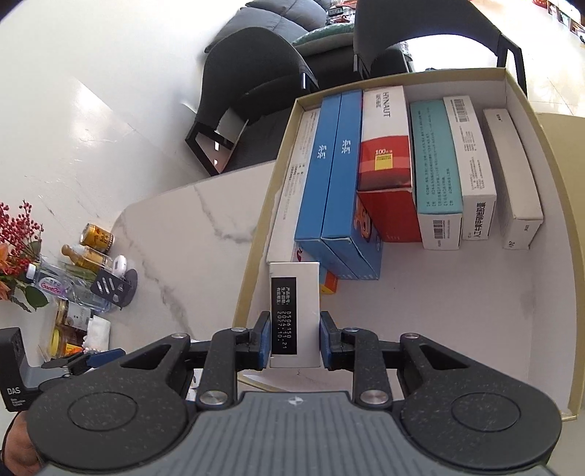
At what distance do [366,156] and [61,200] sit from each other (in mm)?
795

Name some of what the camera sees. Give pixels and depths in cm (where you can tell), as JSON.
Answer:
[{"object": "white carton", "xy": [294, 312], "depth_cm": 13.1}, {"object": "cardboard box", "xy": [559, 204]}]

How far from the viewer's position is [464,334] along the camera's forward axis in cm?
21.5

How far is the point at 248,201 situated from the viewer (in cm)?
43.5

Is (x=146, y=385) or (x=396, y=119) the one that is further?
(x=396, y=119)

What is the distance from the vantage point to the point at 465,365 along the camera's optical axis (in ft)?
0.210

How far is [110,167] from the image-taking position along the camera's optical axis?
690 millimetres

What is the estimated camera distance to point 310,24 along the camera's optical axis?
1299 mm

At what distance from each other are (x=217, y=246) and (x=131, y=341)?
0.916ft

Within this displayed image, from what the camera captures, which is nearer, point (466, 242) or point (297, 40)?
point (466, 242)

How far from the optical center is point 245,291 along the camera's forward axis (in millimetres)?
218

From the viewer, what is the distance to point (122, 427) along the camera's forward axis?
4.1 cm

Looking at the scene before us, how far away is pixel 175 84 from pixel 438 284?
1137 mm

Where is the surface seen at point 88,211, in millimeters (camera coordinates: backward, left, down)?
(-635, 610, -124)

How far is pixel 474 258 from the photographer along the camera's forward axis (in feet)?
0.772

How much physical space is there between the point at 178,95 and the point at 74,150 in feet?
1.641

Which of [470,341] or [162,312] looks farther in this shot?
[162,312]

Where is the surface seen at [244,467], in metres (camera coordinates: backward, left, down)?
(-0.037, 0.009, 0.038)
